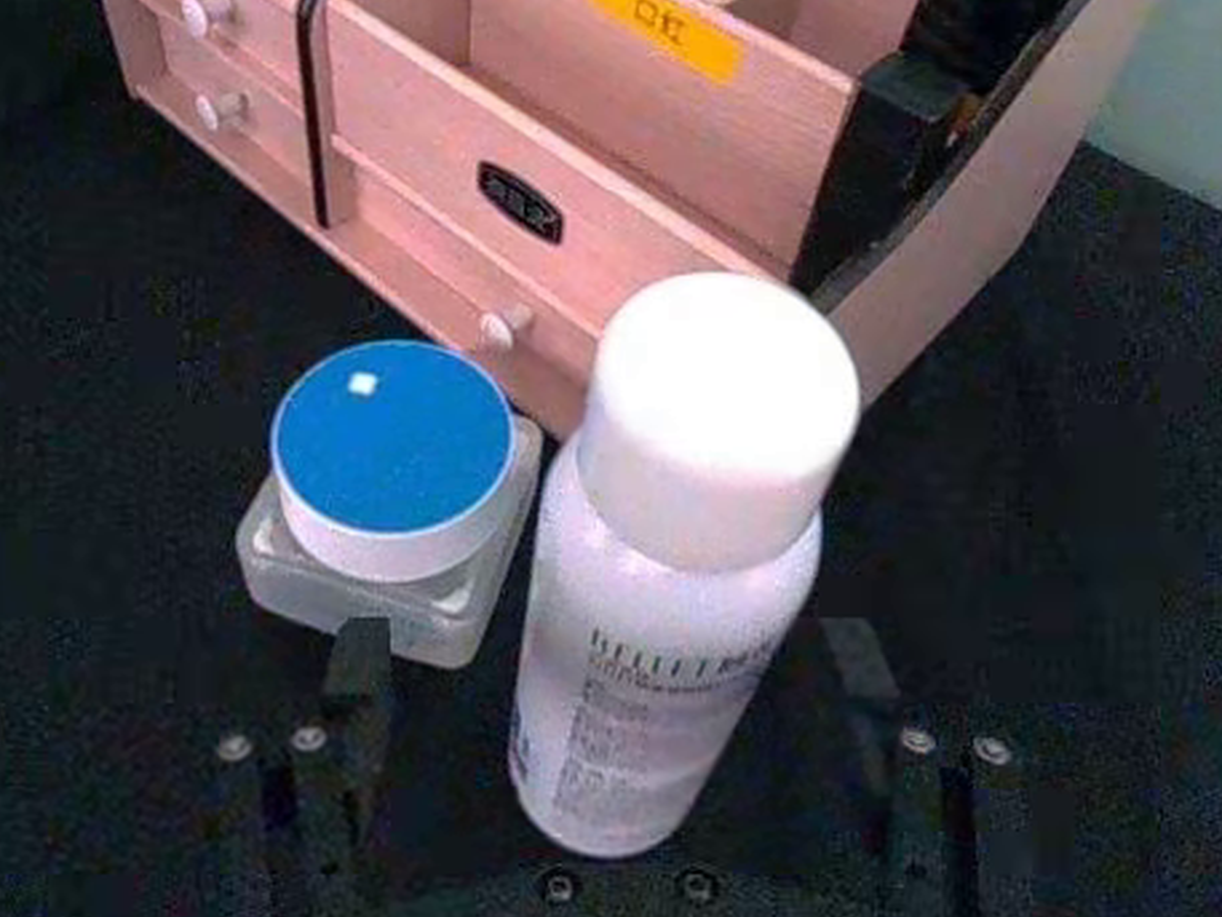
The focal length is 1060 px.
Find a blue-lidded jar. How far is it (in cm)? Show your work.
Location: (394, 453)
Opposite edges: (268, 449), (520, 538)
Apparent span = sqrt((520 - 268)^2 + (538 - 449)^2) = 267 px
Physical span ≈ 6.4 cm
Distance from the camera = focal length * physical span / apparent span = 1060 * 6.4 / 267 = 25.4 cm
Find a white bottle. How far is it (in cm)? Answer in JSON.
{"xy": [683, 533], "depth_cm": 14.0}
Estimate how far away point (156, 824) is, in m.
0.226
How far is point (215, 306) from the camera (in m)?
0.327
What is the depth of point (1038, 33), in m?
0.235
